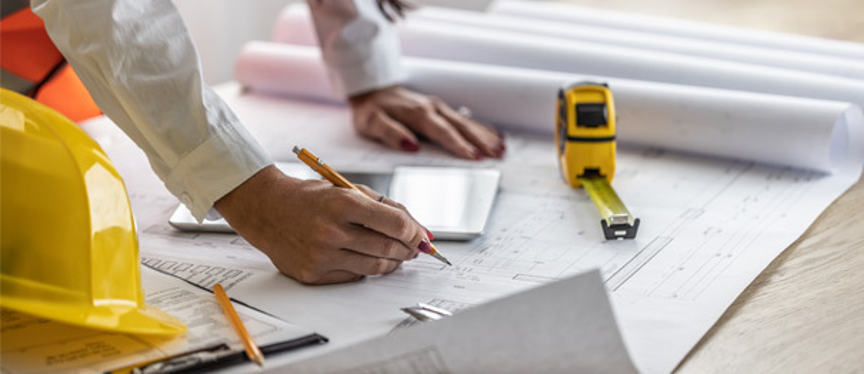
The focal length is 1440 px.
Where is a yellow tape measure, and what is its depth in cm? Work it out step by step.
Pixel: (591, 152)
Edge pixels: (574, 84), (616, 237)
Span in pixels = √((616 − 574)² + (237 − 84)²) = 159 px
Real span ≈ 11.2 cm
Distance = focal length × real span ÷ span in pixels = 1440 × 11.2 ÷ 159 = 101.4 cm
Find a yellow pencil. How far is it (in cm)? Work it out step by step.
Pixel: (349, 184)
Edge pixels: (294, 147), (450, 264)
Span in pixels = √((450 − 294)² + (264 − 147)²) = 195 px
Real span ≈ 12.1 cm
Distance = focal length × real span ÷ span in pixels = 1440 × 12.1 ÷ 195 = 89.4 cm
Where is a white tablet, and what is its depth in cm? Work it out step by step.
Pixel: (412, 189)
Edge pixels: (174, 211), (494, 194)
Span in pixels = √((494 − 174)² + (211 − 194)²) = 320 px
Real span ≈ 22.1 cm
Distance = focal length × real span ÷ span in pixels = 1440 × 22.1 ÷ 320 = 99.5 cm
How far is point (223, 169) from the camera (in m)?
0.886
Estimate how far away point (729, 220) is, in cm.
95.9
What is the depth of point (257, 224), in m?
0.882
